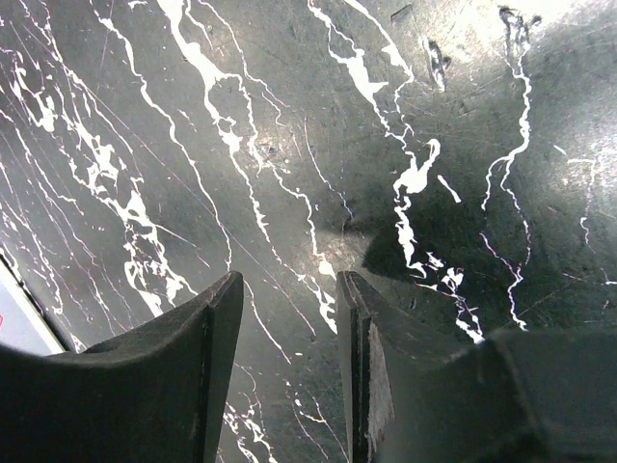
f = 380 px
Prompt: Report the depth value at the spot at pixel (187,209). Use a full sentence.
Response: Along the camera's viewing axis, the spot at pixel (187,209) is 19.7 cm out.

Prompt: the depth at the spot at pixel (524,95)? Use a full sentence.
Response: The scene depth at the spot at pixel (524,95) is 10.7 cm.

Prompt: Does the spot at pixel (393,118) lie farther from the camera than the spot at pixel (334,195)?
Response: no

